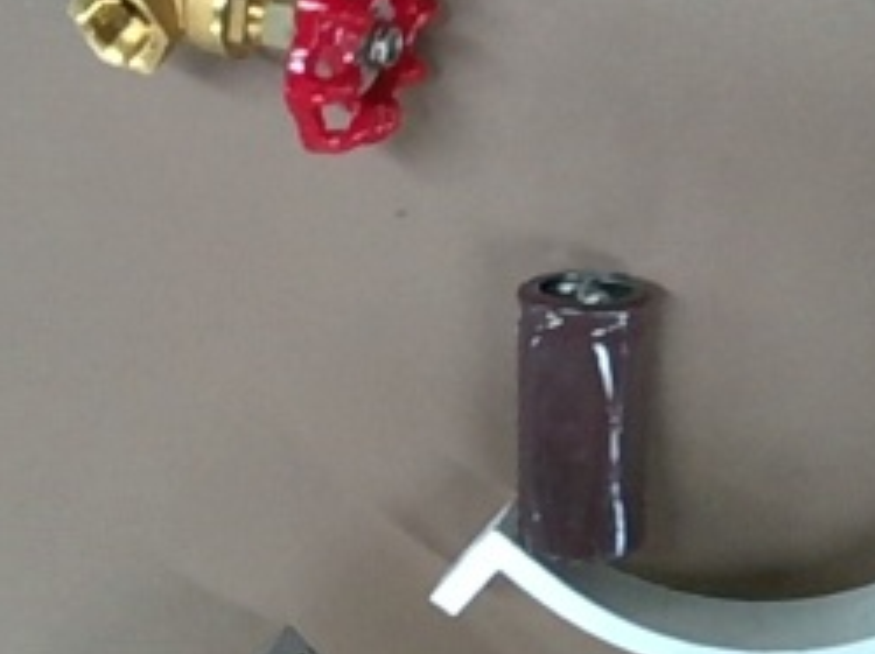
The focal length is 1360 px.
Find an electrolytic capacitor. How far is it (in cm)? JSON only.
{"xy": [582, 320], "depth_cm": 29.6}
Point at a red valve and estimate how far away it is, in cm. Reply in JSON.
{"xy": [365, 5], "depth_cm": 27.6}
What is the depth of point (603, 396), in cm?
29.9
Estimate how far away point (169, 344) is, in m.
0.354
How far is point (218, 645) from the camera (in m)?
0.372
